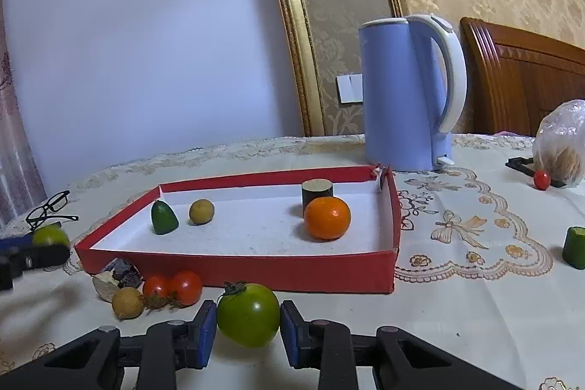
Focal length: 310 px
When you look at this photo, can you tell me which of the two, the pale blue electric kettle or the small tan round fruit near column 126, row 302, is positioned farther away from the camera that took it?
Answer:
The pale blue electric kettle
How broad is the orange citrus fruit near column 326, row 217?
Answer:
1.7 inches
